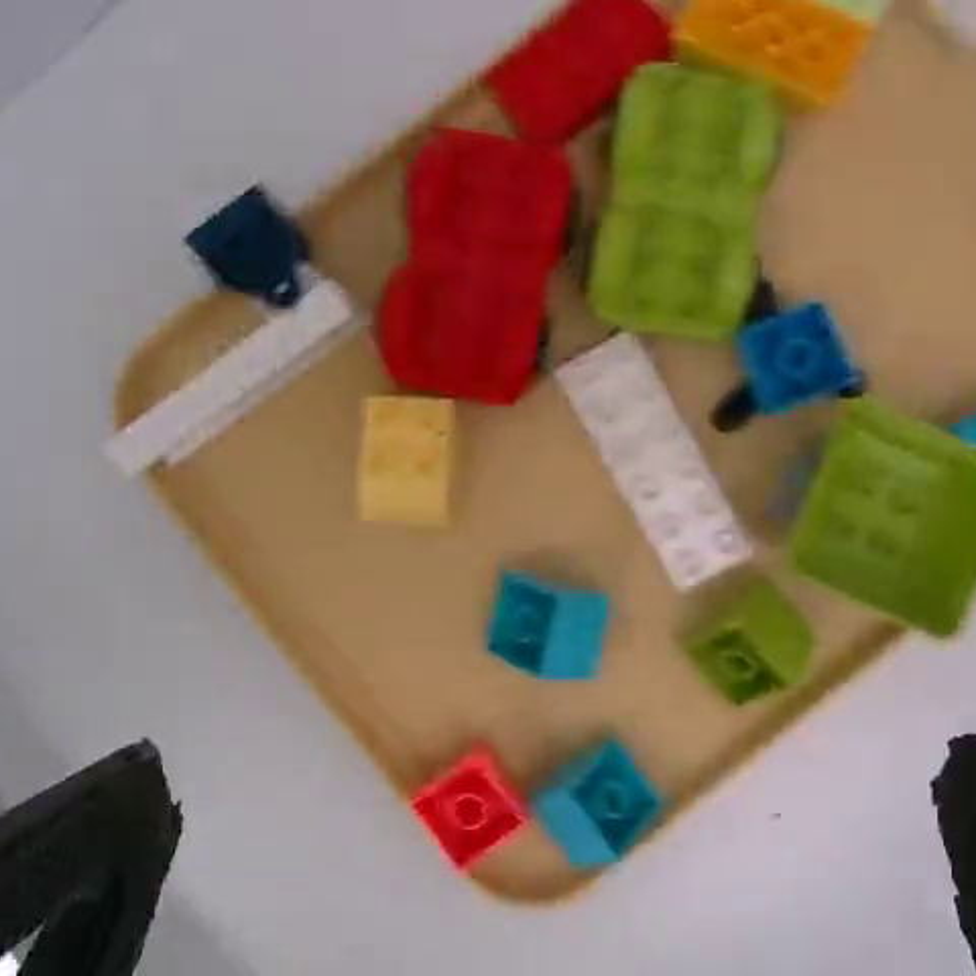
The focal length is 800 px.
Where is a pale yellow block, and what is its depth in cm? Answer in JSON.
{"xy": [409, 460], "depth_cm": 28.8}
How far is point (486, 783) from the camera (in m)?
0.289
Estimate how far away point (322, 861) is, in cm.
31.4
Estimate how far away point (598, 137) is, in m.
0.304
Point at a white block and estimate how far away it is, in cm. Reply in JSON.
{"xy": [232, 377], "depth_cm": 26.6}
